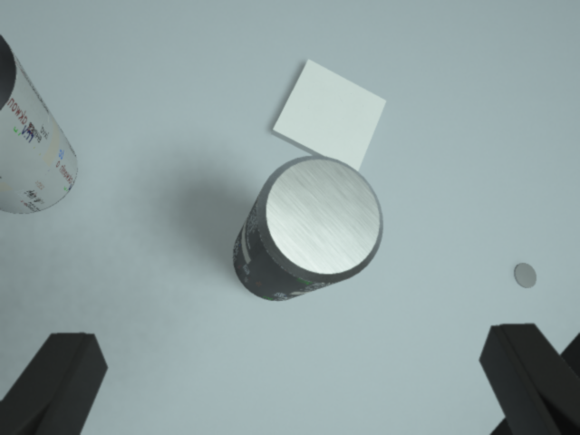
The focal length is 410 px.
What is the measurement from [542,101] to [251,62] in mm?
300

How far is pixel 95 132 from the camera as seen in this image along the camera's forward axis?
31.1 cm

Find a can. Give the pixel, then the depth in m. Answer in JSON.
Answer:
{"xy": [308, 229], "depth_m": 0.199}

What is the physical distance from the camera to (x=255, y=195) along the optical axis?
32.7 centimetres

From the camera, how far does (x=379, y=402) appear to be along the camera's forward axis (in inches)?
12.05

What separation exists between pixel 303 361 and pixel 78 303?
0.526ft

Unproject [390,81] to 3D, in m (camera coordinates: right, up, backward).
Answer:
(0.094, 0.127, -0.387)

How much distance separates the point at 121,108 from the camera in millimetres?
320

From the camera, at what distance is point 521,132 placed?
408 mm

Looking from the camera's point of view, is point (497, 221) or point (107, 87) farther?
point (497, 221)

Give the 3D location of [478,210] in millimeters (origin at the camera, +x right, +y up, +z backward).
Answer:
(169, 6, -372)

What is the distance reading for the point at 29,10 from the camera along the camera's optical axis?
0.324m

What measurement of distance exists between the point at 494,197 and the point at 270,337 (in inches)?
9.48

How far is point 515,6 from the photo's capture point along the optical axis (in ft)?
1.490

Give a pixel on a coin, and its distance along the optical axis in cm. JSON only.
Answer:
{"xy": [525, 275], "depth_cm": 36.3}

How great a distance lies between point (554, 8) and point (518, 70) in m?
0.110

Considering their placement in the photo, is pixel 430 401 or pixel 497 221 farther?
pixel 497 221

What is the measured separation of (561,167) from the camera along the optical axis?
1.339 ft

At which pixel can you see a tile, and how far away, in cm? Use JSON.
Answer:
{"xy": [329, 116], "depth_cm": 35.2}

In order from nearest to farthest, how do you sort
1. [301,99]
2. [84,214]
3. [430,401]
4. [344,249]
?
[344,249] < [84,214] < [430,401] < [301,99]
